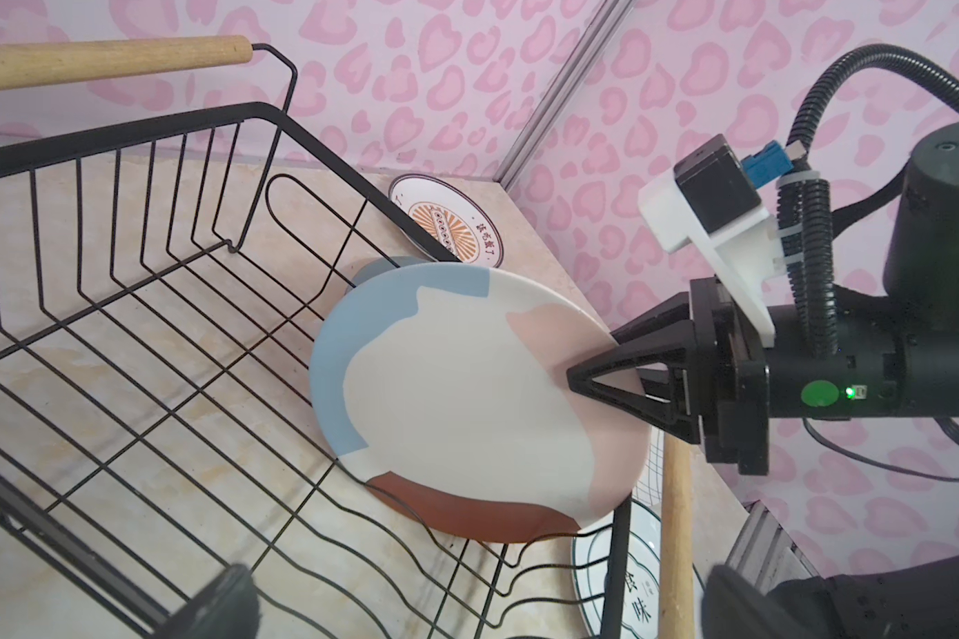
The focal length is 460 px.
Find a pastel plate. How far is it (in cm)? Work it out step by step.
Position in the image: (540, 484)
Edge pixels: (326, 319), (632, 485)
Apparent span = sqrt((632 - 326)**2 + (485 - 319)**2) = 348 px
True span ~ 24.2 cm
Depth = focal length * true span / apparent span = 460 * 24.2 / 348 = 32.0 cm
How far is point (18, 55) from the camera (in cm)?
23.0
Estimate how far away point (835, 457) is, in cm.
68.4
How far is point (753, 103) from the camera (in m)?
0.691
